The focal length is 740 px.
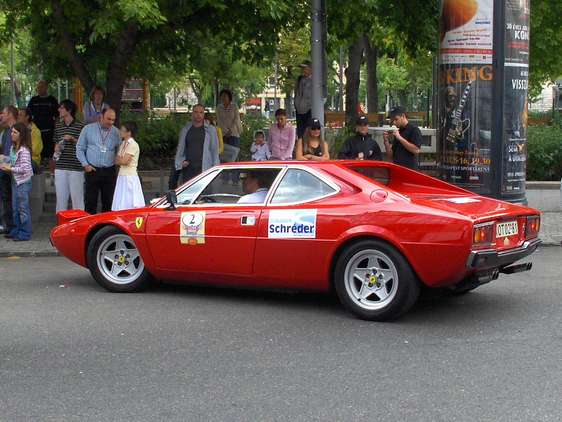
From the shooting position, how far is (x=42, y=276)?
8500 millimetres

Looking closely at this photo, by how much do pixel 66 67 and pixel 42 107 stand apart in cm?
184

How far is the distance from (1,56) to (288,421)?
1748 inches

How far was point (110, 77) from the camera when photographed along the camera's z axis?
43.6ft

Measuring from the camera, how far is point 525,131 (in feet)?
38.6

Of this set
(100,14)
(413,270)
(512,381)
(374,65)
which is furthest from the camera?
(374,65)

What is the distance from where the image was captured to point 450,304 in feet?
22.1

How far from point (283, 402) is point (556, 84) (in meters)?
44.7

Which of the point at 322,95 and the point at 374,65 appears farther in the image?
the point at 374,65

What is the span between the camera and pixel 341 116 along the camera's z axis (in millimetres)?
24266

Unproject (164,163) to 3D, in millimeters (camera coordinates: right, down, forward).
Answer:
(-2409, -977, 15391)

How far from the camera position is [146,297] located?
720 cm

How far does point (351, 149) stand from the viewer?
33.0ft

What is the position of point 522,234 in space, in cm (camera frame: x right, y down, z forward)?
(205, 20, 631)

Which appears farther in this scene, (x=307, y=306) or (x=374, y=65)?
(x=374, y=65)

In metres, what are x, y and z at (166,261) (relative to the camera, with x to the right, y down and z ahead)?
(-1.08, 0.48, 7.02)

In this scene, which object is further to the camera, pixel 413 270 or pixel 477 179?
pixel 477 179

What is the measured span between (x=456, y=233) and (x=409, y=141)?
4512mm

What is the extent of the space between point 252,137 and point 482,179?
19.1 ft

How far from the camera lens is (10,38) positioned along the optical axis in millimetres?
14867

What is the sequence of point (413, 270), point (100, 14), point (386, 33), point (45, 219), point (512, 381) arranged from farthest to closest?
1. point (386, 33)
2. point (45, 219)
3. point (100, 14)
4. point (413, 270)
5. point (512, 381)

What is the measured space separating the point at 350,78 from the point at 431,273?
1742cm

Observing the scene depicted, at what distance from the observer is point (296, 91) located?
43.0 feet
